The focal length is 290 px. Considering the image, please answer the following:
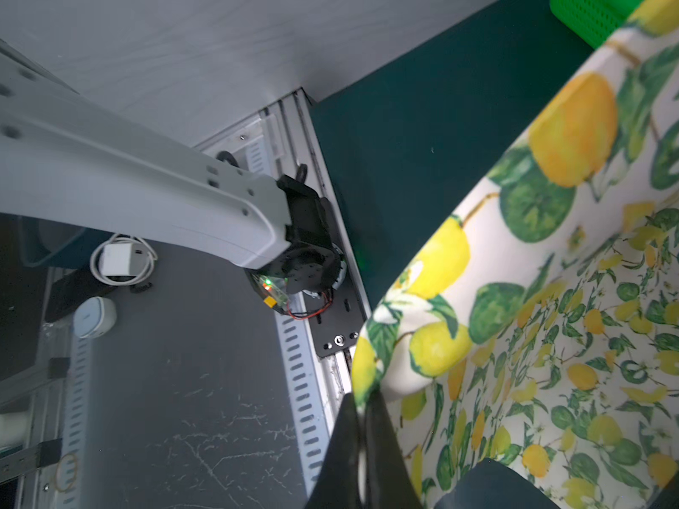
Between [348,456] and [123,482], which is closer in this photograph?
[348,456]

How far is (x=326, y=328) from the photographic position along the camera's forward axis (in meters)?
0.364

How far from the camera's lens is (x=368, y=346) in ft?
0.275

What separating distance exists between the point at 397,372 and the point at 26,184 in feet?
0.586

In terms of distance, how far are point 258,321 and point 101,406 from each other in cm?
28.9

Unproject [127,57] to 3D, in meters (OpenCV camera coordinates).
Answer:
(-0.302, -0.264, 0.426)

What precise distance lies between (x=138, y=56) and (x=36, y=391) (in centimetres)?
53.9

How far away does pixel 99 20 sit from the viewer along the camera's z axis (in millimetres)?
385

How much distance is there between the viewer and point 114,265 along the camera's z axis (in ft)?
1.602

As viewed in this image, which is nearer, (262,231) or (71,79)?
(262,231)

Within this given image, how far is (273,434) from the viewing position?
1.175ft

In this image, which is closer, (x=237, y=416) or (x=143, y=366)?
(x=237, y=416)

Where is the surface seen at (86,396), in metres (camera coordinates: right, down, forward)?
(-0.397, 0.209, 0.486)

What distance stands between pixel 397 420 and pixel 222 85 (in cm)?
54.4

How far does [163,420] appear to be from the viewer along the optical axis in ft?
1.384

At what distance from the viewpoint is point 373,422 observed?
77 millimetres

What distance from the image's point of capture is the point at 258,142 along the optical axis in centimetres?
51.6

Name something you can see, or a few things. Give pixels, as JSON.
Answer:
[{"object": "cloth", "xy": [580, 309]}]
